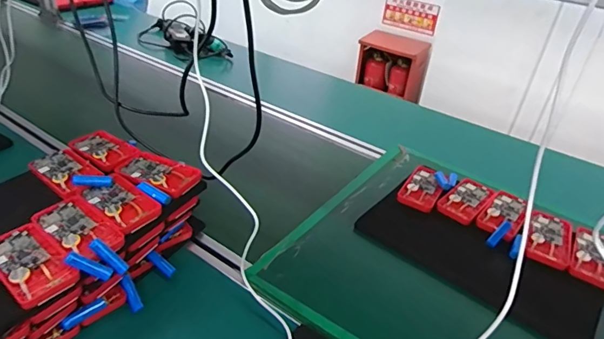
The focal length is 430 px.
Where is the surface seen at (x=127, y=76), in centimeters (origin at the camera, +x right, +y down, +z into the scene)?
(-53.3, -28.4, 131.7)

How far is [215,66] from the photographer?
4.481 feet

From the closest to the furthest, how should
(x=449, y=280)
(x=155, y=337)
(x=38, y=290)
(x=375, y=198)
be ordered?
(x=38, y=290) < (x=155, y=337) < (x=449, y=280) < (x=375, y=198)

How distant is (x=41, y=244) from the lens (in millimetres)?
508

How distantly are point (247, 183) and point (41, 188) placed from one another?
45.3cm

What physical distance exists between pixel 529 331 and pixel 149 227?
524 millimetres

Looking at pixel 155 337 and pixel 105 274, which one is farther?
pixel 155 337

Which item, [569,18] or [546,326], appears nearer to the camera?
[546,326]

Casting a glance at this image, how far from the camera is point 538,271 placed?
0.650m

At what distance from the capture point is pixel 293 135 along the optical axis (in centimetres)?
99.8

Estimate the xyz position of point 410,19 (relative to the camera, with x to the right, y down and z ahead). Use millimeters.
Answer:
(587, -809, 2321)

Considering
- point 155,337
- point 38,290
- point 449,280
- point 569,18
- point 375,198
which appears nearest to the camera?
point 38,290

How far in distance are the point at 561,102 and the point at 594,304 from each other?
4.641 ft

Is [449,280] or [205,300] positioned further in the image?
[449,280]

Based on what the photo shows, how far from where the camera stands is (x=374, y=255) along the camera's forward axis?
684 mm

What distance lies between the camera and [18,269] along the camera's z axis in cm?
47.8

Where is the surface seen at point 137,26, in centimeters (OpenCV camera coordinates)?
(-64.2, -56.0, 167.8)

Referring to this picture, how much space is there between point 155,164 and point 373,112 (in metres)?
1.282

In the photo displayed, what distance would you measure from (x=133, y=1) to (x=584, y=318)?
2161mm

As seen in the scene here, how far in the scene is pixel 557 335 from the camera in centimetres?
56.2

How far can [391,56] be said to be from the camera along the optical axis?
2.332m

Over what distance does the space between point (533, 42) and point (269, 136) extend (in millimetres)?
1384

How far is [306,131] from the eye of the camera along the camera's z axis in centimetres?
100.0
